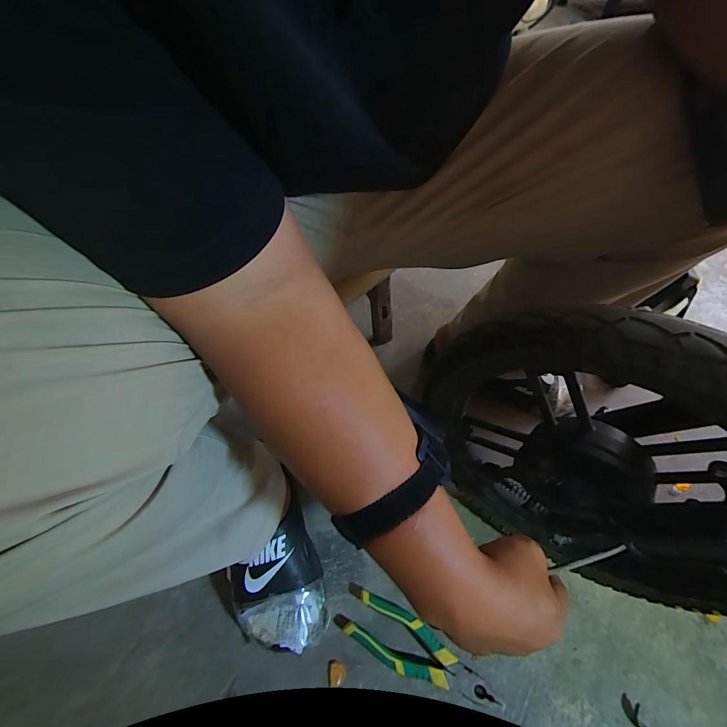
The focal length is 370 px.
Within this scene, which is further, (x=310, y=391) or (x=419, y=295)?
(x=419, y=295)

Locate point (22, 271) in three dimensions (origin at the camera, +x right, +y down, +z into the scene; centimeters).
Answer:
(-13.0, -3.5, 14.1)

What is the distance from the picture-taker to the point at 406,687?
456mm

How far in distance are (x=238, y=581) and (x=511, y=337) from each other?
0.43 meters

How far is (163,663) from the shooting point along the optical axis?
1.522 feet

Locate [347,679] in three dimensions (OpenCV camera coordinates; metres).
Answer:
(-0.020, 0.393, 0.456)

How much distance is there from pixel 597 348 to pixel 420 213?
0.19 m

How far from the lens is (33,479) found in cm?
13.7

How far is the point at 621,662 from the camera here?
472mm

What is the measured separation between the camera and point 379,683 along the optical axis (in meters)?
0.46

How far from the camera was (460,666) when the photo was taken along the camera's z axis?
453 millimetres

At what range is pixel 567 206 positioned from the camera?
0.32 m

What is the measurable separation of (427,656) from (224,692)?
25.3cm

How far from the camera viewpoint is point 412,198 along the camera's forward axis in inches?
13.09

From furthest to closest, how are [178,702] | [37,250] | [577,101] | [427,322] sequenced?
[427,322]
[178,702]
[577,101]
[37,250]

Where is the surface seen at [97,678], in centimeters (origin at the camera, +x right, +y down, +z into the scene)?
(-32.2, 38.2, 44.6)

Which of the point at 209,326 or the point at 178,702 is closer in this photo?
the point at 209,326

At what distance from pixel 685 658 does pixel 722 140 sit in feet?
1.99

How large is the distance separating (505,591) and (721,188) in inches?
11.64

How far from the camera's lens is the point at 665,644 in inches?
18.98

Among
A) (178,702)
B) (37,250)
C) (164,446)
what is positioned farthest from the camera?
(178,702)

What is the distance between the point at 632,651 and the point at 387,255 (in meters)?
0.59

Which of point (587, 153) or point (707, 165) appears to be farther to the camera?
point (587, 153)
